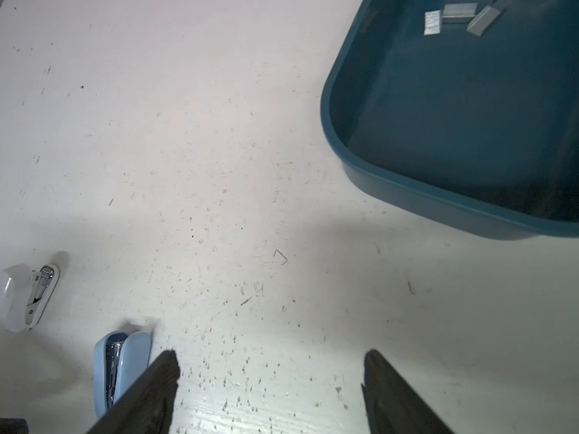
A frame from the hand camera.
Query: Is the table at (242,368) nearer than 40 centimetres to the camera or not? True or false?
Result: True.
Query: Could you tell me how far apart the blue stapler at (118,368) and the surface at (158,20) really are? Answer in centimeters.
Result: 38.8
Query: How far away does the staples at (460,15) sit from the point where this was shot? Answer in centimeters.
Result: 22.6
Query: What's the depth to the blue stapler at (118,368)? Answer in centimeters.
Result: 19.0
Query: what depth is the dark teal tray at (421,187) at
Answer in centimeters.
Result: 13.6
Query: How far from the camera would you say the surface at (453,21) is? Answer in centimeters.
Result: 22.6
